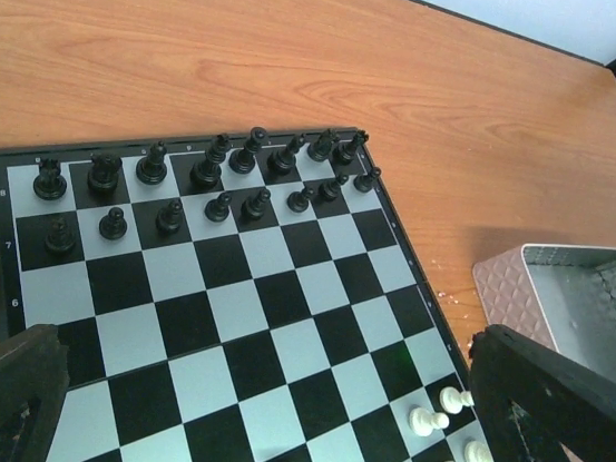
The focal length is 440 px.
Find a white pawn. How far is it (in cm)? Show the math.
Pixel: (423, 420)
Opposite edges: (409, 421), (448, 421)
Apparent size = 448 − 409 = 39 px
Actual size ≈ 2.3 cm
Depth = focal length × actual size ÷ apparent size = 440 × 2.3 ÷ 39 = 25.9 cm
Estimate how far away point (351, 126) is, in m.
0.399
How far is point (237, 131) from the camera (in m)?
0.345
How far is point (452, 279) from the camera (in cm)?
36.1
